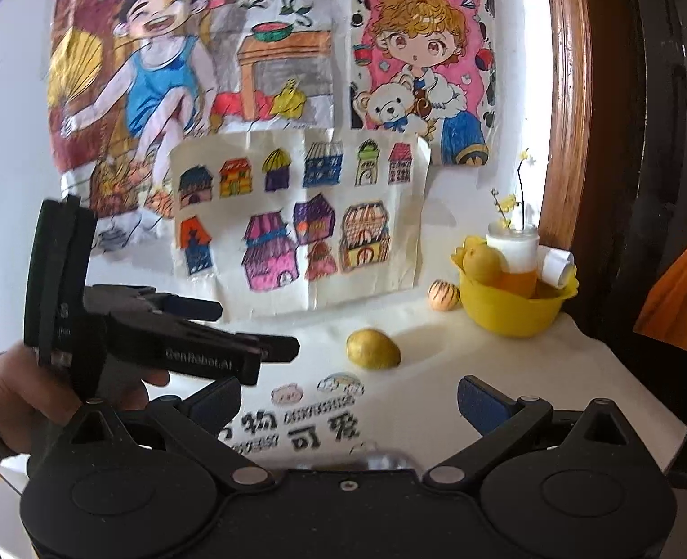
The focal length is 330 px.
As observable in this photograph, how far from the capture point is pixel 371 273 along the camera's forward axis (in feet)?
1.725

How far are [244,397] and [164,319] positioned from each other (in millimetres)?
252

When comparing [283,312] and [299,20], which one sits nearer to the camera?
[299,20]

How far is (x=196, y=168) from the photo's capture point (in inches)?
14.23

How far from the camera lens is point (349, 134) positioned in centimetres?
41.7

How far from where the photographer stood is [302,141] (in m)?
0.399

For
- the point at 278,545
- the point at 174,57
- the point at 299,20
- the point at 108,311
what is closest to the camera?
the point at 278,545

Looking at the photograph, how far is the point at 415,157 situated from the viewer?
1.533ft

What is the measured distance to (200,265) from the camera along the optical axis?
0.429m

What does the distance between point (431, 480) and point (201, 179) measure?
0.404 meters

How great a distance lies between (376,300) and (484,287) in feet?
0.614

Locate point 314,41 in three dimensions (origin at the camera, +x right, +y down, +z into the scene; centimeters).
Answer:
(-3.8, -30.4, 35.0)

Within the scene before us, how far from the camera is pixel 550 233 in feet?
1.684

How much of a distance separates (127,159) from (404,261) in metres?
0.438

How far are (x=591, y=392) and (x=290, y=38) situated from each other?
2.019 ft

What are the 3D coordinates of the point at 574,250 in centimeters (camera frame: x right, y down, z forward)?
(40.4, -5.7, 48.7)

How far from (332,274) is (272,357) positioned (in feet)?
0.956

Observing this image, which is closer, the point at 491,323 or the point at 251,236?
the point at 251,236

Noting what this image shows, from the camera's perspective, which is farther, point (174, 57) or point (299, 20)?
point (299, 20)

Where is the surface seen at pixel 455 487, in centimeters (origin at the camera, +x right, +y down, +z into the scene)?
(2.1, 3.8, 5.1)

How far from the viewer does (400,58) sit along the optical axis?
396mm

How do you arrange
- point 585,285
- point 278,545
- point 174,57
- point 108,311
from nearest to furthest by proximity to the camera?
point 278,545 < point 108,311 < point 174,57 < point 585,285

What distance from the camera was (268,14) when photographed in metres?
0.312
